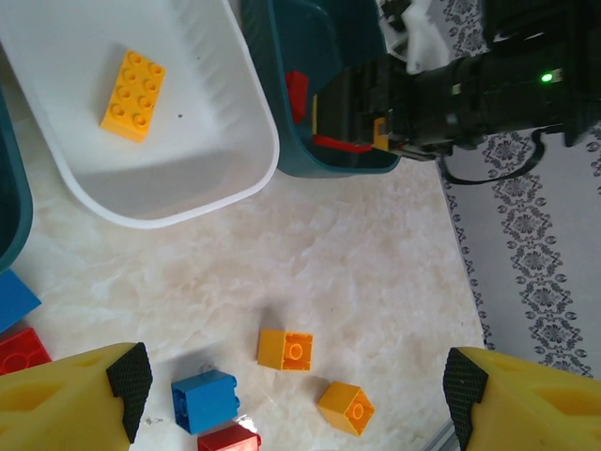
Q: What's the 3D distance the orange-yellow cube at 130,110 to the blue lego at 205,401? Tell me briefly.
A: Straight line: 225 millimeters.
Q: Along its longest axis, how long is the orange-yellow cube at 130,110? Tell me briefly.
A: About 66 millimeters, I think.
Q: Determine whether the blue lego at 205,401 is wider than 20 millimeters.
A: Yes
